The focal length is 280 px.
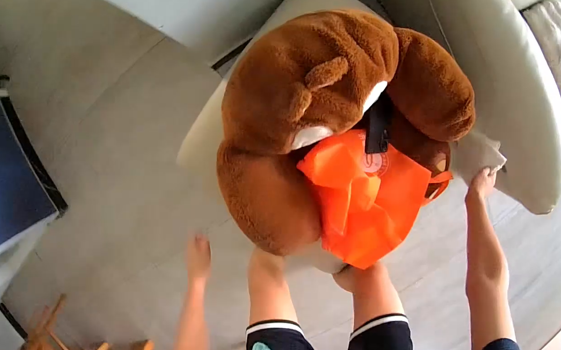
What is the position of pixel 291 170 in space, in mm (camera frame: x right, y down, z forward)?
(21, -9, 560)

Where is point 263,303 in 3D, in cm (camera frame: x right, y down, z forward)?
(-3.7, 30.9, 62.0)

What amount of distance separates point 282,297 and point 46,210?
1.426 metres

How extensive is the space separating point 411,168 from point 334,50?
0.365 metres

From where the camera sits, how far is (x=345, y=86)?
0.391m

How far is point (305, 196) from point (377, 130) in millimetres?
233

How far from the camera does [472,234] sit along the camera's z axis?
44.5cm

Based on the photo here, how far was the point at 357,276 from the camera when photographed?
2.253 ft

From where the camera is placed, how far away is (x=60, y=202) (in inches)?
45.64

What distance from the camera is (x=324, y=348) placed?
1.337m

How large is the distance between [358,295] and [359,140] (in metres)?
0.395

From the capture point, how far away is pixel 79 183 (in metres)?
1.177

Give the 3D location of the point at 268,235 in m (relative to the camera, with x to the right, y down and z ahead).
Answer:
(-0.022, 0.115, 0.526)

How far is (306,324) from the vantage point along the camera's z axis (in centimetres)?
124.5

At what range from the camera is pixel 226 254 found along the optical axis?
125.6cm

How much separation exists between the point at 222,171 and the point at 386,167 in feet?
1.248

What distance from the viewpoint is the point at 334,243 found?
647 mm
